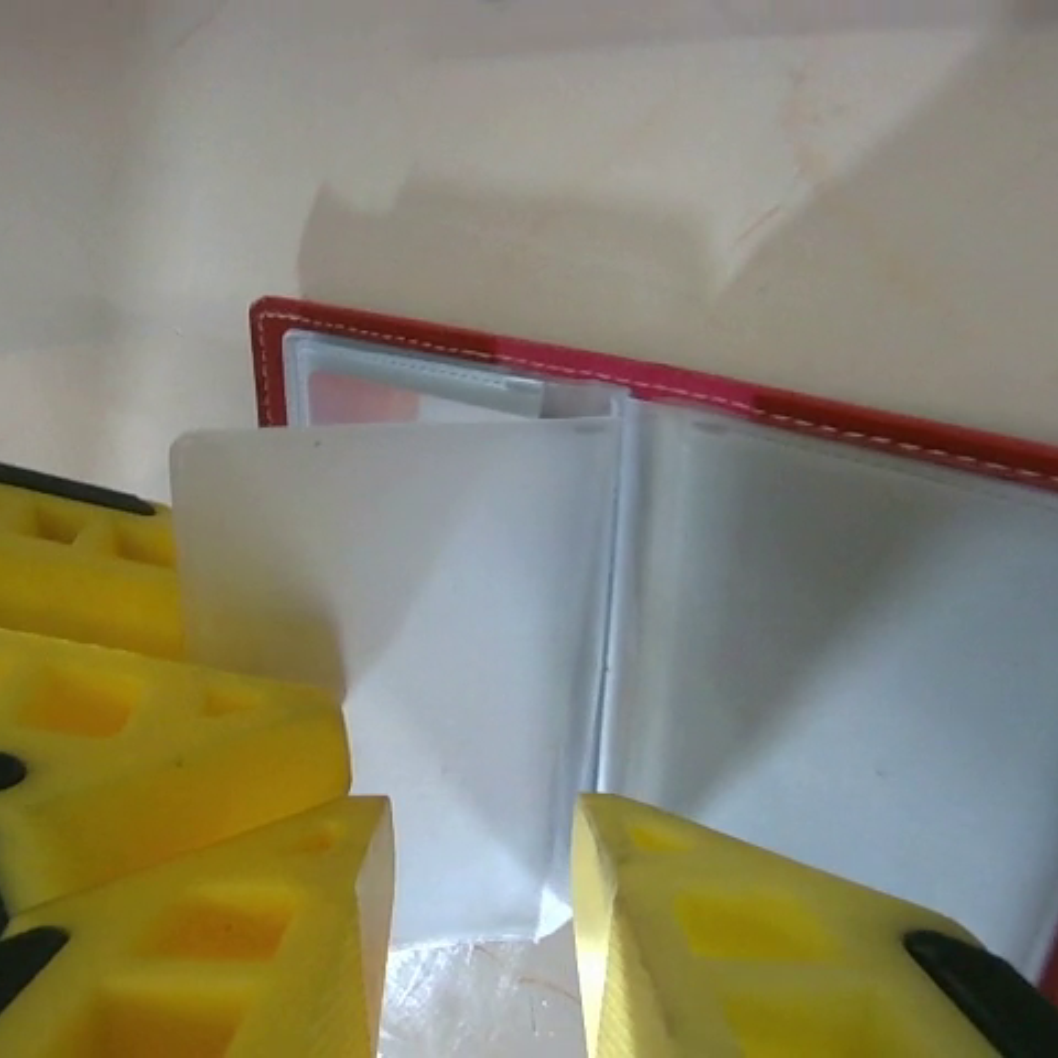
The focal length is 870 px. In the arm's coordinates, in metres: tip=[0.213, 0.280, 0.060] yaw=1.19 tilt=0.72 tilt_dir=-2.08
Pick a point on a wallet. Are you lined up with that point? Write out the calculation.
Wallet: pixel (865, 640)
Where the gripper would land if it went straight down: (673, 688)
Gap right in the picture ≈ 0.024 m
Gap up in the picture ≈ 0.016 m
Picture right, in the arm's axes = (cos(yaw), sin(yaw)) = (cos(1.19), sin(1.19)) = (0.372, 0.928)
Picture up, in the arm's axes = (-sin(yaw), cos(yaw)) = (-0.928, 0.372)
Move = gap right × picture right + gap up × picture up = 0.024 × (0.372, 0.928) + 0.016 × (-0.928, 0.372) = (-0.006, 0.028) m
Goal = tip + move = (0.213, 0.280) + (-0.006, 0.028) = (0.207, 0.308) m
Length of the move = √((-0.006)² + 0.028²) = 0.029 m
Lined up (within 0.02 m)? 0.029 ≥ 0.02, so no
